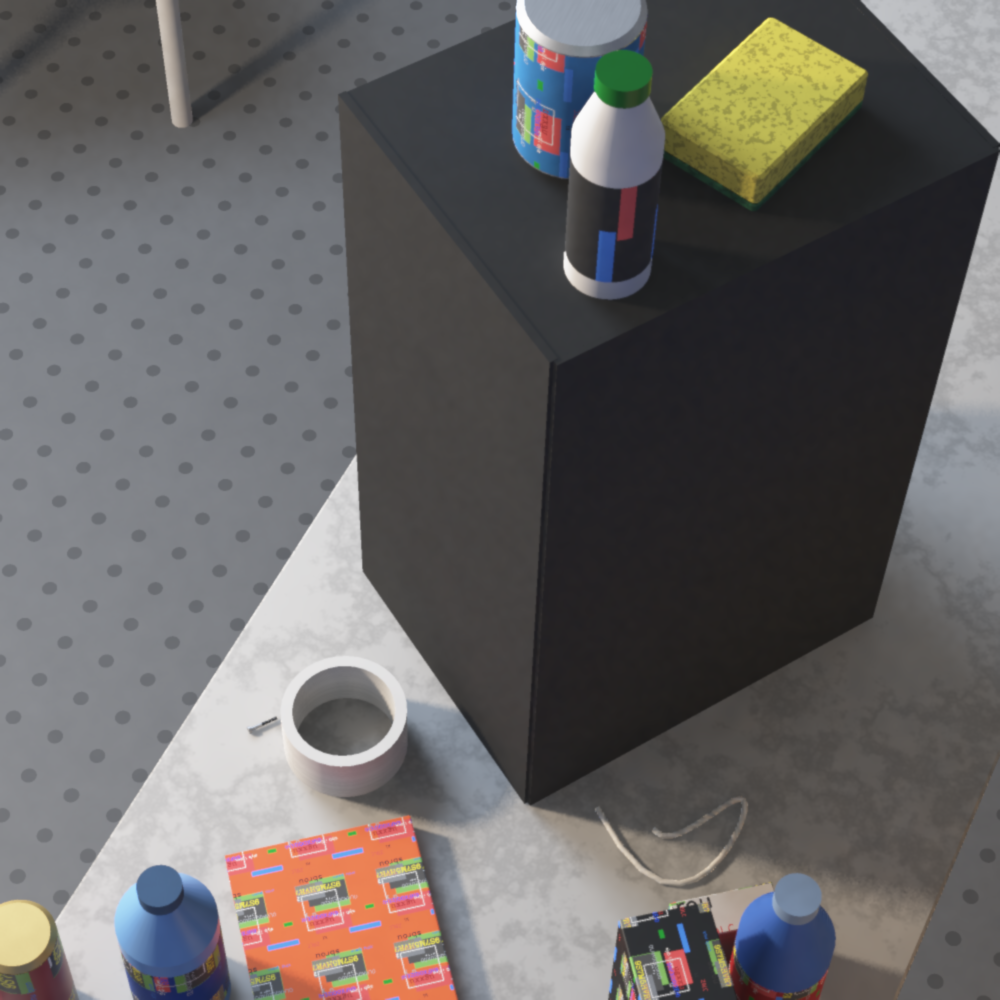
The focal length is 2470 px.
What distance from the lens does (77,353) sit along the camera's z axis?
3097 millimetres

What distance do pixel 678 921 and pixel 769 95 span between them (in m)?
0.524

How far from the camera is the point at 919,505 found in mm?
1982

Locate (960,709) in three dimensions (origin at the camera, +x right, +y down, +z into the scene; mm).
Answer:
(351, 159, 1876)

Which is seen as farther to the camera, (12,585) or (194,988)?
(12,585)

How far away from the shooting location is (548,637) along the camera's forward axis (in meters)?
1.632

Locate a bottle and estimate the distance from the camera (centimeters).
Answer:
(783, 944), 158.4 centimeters

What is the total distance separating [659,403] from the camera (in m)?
1.480

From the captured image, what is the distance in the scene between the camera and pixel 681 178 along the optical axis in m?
1.463

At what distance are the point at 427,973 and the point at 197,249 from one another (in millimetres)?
1644

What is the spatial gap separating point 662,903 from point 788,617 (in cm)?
23.1

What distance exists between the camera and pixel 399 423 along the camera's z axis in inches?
66.15

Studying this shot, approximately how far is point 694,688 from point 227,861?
36.5 centimetres

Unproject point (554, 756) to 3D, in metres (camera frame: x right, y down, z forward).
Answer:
(0.039, 0.185, 1.781)

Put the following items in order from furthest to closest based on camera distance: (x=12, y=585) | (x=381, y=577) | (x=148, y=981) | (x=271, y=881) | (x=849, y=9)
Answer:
1. (x=12, y=585)
2. (x=381, y=577)
3. (x=271, y=881)
4. (x=148, y=981)
5. (x=849, y=9)

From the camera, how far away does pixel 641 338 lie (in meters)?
1.412

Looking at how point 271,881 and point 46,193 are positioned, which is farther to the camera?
point 46,193

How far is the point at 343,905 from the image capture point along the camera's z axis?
1756 millimetres
